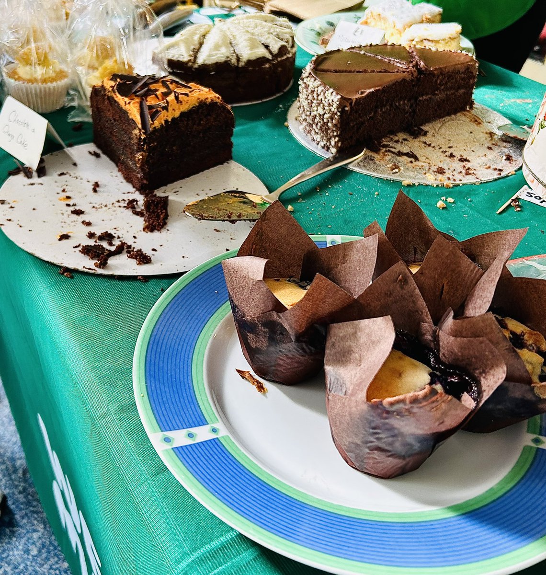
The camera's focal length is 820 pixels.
Operator: Depth of the plastic wrapped cupcake located at (100, 62) from the viewer (inches)? Just the number.
Robot: 36.7
Operator: how far is it the blue and white rimmed plate located at (328, 23) to the plastic wrapped cupcake located at (100, 62)
(Unit: inches) Just the number.
Robot: 15.0
Operator: Can you tell how far the cake server located at (259, 203) is from the camera (inches)? Just the number.
Robot: 31.3
Operator: Please determine whether the blue and white rimmed plate located at (328, 23) is closer to the camera than the cupcake in white paper case located at (37, 79). Reply YES or NO.
Robot: NO.
Operator: I'd like to know the distance between the cupcake in white paper case located at (37, 79) and the cake server located at (259, 203). (Unit: inches) Just the number.
Robot: 12.6
Operator: distance from camera to the surface at (341, 410) (inches)? Just the number.
Robot: 21.8
Operator: How far apart, point to point, are the surface at (177, 390) and the surface at (38, 258) (inches)? Just the number.
Robot: 8.7
